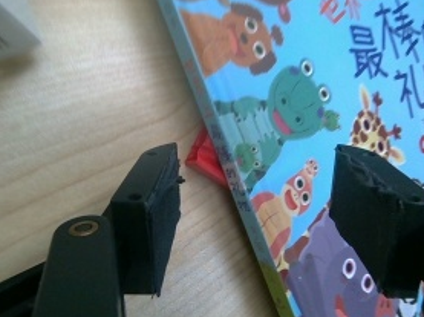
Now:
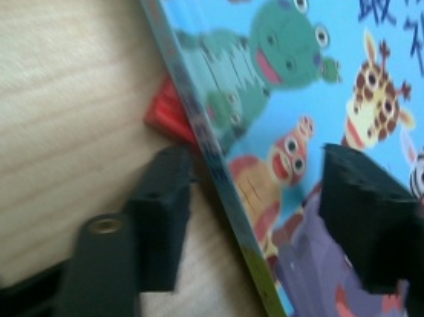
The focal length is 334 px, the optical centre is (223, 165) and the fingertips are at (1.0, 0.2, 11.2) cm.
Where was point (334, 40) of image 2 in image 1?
[334, 96]
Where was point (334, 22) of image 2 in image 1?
[334, 81]
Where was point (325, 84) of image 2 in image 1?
[327, 132]
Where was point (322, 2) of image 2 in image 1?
[325, 66]
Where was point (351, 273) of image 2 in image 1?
[350, 284]
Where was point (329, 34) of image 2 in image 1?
[331, 91]
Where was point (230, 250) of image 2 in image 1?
[251, 266]
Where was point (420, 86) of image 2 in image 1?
[409, 127]
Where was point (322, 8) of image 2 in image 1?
[325, 71]
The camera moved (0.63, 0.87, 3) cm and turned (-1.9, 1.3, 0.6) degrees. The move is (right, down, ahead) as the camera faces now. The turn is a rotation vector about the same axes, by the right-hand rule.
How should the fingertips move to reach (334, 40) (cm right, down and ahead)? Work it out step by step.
Same point in image 1: (334, 96)
Lens distortion: small
Corrected for the turn = (334, 96) rotated by (1.9, -1.3, -0.6) degrees = (326, 84)
Parallax in y = 84 - 40 = 44 px
Pixels from centre = 84 - 165 = -81 px
Depth = (focal length × move down - pixels from centre × move ahead) / parallax = (334 × 0.87 - (-81) × 3) / 44 = (290.58 - (-243)) / 44 = 533.58 / 44 = 12.1 cm
Right of the camera = (x - centre x) × depth / focal length = (334 - 223) × 12.1 / 334 = 4.0 cm
Down from the camera = (y - centre y) × depth / focal length = (40 - 165) × 12.1 / 334 = -4.5 cm
From the fingertips = (right, down, depth) - fingertips = (4.0, -4.5, 12.1) - (1.0, 0.2, 11.2) = (3.0, -4.7, 0.9) cm
Between the fingers? no
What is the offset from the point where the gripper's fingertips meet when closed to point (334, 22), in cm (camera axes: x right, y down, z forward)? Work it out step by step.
Same point in image 1: (334, 81)
Lens distortion: small
Corrected for the turn = (334, 81) rotated by (1.9, -1.3, -0.6) degrees = (326, 69)
Parallax in y = 69 - 22 = 47 px
Pixels from centre = 69 - 165 = -96 px
Depth = (focal length × move down - pixels from centre × move ahead) / parallax = (334 × 0.87 - (-96) × 3) / 47 = (290.58 - (-288)) / 47 = 578.58 / 47 = 12.3 cm
Right of the camera = (x - centre x) × depth / focal length = (334 - 223) × 12.3 / 334 = 4.1 cm
Down from the camera = (y - centre y) × depth / focal length = (22 - 165) × 12.3 / 334 = -5.3 cm
From the fingertips = (right, down, depth) - fingertips = (4.1, -5.3, 12.3) - (1.0, 0.2, 11.2) = (3.1, -5.5, 1.1) cm
Between the fingers? no
